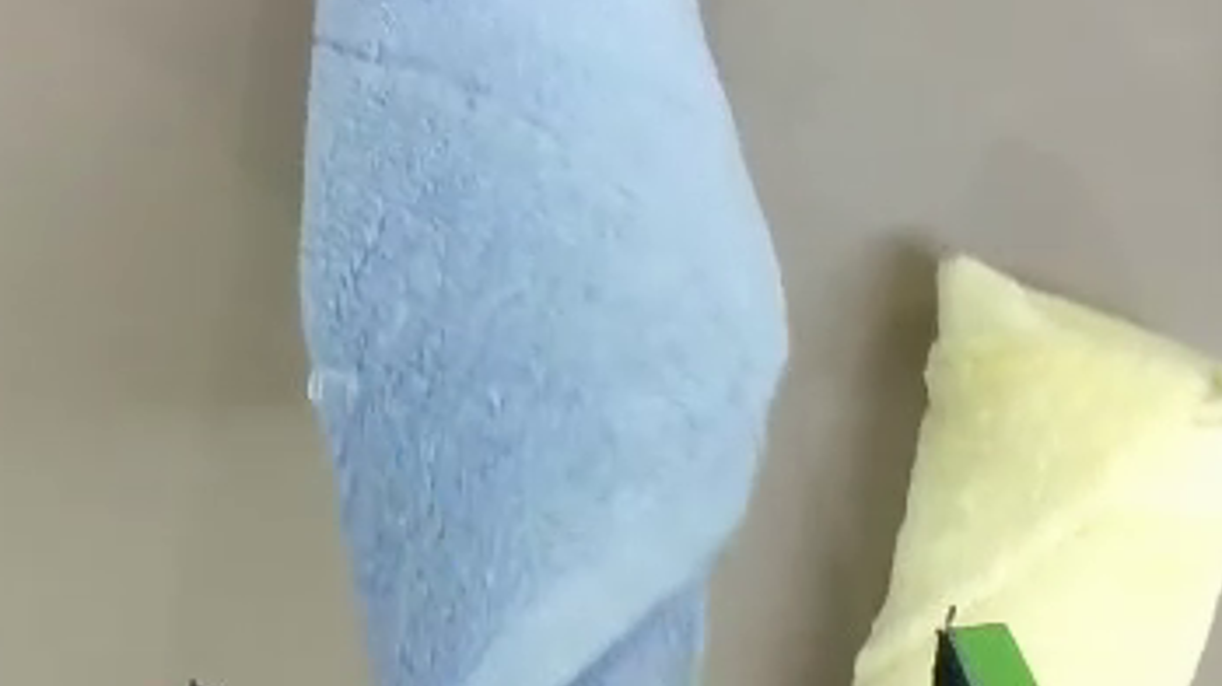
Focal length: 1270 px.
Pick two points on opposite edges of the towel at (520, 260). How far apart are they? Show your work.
Actual size ≈ 6.2 cm
Opposite edges: (304, 307), (756, 209)
Size in pixels = √((756 − 304)² + (307 − 209)²) = 463 px
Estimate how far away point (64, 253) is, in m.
0.299
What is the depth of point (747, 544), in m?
0.315
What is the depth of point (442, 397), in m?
0.146
